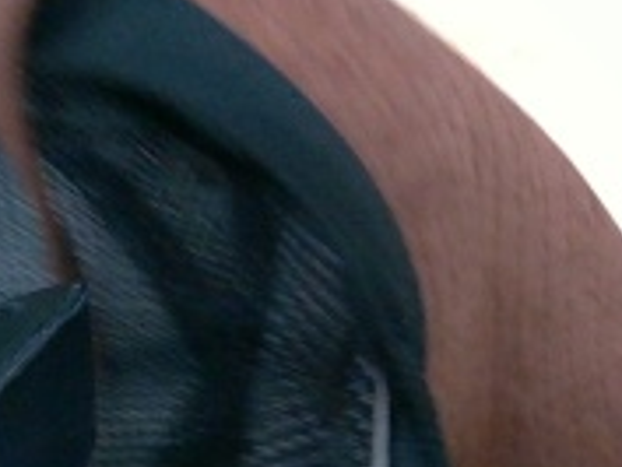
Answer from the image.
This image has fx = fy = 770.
The depth of the spot at (152, 268) is 169 mm.
In camera coordinates, the spot at (36, 233) has a depth of 174 mm.
The distance from the camera to the spot at (613, 142) is 207 mm.
In camera coordinates, the spot at (121, 247) has a depth of 171 mm.
From the viewpoint of this photo, the spot at (549, 103) is 213 mm away.
The camera depth at the spot at (8, 331) is 83 mm.
From the viewpoint of this photo, the spot at (114, 226) is 171 mm away.
